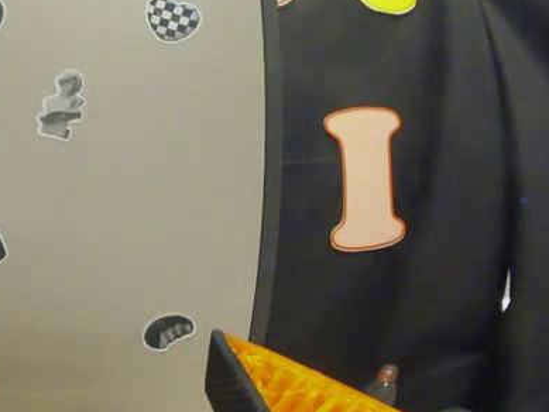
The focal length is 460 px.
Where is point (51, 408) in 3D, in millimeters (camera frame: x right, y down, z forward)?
(-197, 239, 380)

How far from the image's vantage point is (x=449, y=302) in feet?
3.427

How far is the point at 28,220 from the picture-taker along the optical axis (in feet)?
1.114

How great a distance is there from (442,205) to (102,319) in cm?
83.9

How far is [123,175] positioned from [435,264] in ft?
2.812

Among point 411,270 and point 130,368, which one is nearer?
point 130,368

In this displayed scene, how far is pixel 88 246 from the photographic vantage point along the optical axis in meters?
0.362

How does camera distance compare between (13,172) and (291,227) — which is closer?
(13,172)

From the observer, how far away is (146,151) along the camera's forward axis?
36.4 cm

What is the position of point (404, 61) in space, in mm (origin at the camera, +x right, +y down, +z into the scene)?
(316, -354, 985)

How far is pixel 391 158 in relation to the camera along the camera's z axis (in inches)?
39.68

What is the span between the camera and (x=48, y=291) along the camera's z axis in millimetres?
357

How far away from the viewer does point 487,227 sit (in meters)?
1.040

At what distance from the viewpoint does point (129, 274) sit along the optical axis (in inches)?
14.93

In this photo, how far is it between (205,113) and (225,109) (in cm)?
1.8

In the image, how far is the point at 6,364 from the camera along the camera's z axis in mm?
354

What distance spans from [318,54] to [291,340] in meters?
0.733

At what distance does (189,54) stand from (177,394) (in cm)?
36.7

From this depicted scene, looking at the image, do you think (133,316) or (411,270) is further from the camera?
(411,270)

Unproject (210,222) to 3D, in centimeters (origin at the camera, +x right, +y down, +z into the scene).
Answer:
(-5.4, 1.6, 39.4)

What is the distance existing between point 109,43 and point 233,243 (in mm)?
223
